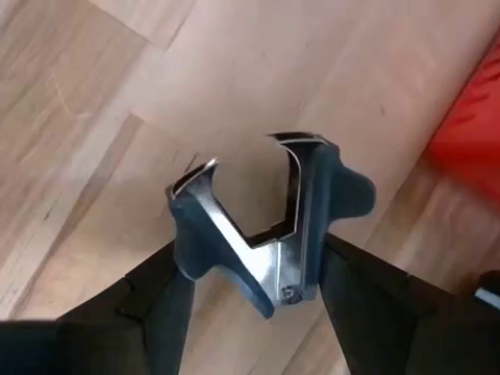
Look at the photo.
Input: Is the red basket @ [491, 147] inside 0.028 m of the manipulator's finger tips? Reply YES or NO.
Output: NO
